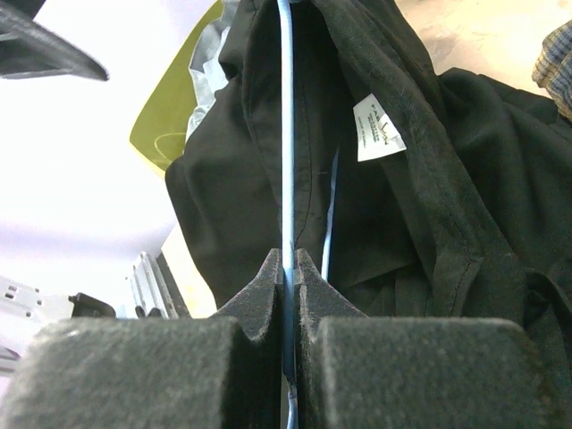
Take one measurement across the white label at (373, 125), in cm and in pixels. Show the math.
True size: about 3.0 cm
Edges: (365, 98), (382, 156)
Apparent size = sqrt((382 - 365)^2 + (156 - 98)^2) = 60 px
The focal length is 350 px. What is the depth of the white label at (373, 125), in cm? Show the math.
Distance = focal length * true size / apparent size = 350 * 3.0 / 60 = 17.5 cm
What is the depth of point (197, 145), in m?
0.28
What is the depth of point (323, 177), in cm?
19.3
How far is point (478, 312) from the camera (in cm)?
15.5
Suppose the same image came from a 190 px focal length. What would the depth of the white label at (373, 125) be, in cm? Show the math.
Distance = focal length * true size / apparent size = 190 * 3.0 / 60 = 9.5 cm
